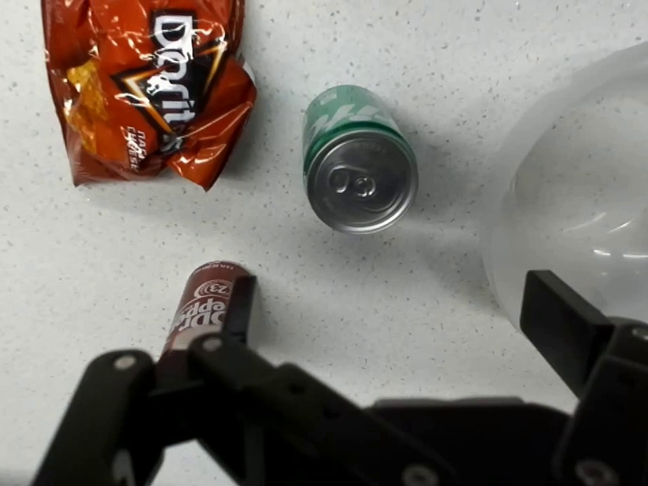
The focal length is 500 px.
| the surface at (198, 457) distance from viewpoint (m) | 0.466 |
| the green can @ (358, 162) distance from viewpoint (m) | 0.229 |
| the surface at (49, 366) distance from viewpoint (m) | 0.411 |
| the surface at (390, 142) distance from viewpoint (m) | 0.226 |
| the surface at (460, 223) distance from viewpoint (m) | 0.361 |
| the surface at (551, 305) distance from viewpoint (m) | 0.148 |
